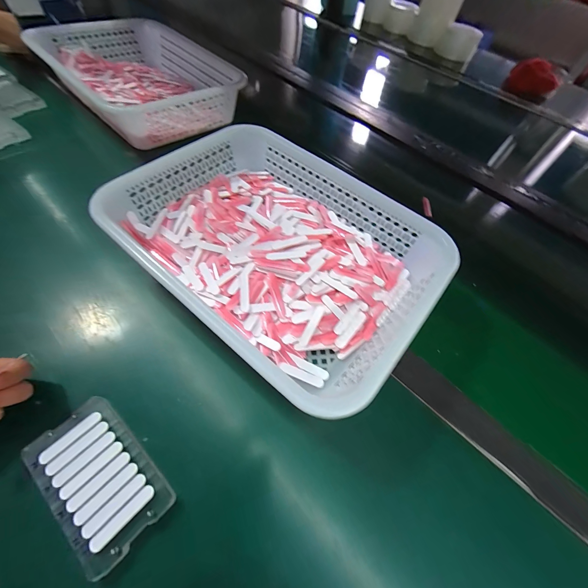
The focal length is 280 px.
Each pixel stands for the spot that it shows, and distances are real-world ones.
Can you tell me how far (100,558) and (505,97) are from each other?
4.066ft

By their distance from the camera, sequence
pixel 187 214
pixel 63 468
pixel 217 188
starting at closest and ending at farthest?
pixel 63 468 < pixel 187 214 < pixel 217 188

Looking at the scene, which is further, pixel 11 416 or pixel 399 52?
pixel 399 52

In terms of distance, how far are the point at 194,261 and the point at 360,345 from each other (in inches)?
8.82

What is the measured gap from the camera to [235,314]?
12.05 inches

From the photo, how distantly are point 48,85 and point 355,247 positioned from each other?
67.4cm

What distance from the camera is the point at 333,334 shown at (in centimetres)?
32.6

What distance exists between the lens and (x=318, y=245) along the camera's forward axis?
1.201 ft

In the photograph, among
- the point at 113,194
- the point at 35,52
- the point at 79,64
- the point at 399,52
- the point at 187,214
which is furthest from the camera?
the point at 399,52

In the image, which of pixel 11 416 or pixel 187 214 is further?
pixel 187 214

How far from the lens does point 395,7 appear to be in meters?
1.04

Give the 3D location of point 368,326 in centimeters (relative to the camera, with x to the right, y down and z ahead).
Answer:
(8.8, 3.8, 32.6)

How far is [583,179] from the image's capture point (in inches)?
34.52

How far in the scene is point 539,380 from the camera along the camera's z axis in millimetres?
482

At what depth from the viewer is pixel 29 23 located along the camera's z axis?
517 millimetres

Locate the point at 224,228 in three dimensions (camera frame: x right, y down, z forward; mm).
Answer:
(-88, -84, 352)

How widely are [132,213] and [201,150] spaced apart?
0.411 ft

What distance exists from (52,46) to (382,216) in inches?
26.70

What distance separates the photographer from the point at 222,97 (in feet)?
1.64

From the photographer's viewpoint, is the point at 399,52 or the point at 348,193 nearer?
the point at 348,193

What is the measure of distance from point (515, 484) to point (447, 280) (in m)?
0.21

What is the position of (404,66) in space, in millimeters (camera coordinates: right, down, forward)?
(409, -841, 1018)

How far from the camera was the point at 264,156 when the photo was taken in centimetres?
41.9
